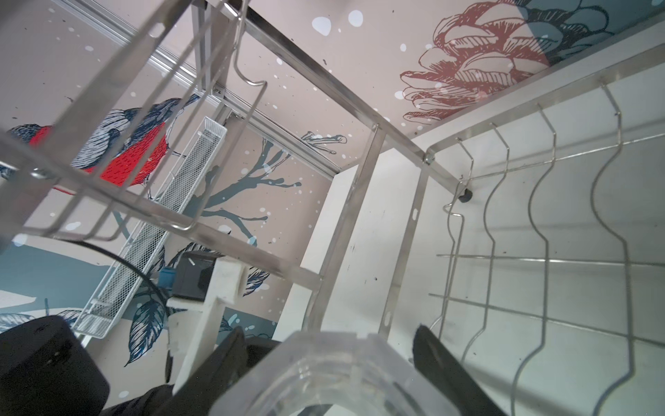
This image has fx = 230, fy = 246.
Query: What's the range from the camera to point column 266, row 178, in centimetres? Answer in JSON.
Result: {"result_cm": 68.8}
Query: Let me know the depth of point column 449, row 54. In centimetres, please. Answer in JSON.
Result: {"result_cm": 34.0}
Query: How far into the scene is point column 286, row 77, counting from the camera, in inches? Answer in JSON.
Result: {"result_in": 20.1}
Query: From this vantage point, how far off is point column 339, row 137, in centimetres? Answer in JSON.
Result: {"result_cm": 62.1}
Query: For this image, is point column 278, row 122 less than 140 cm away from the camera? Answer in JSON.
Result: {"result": true}
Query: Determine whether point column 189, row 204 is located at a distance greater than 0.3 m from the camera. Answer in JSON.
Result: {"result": true}
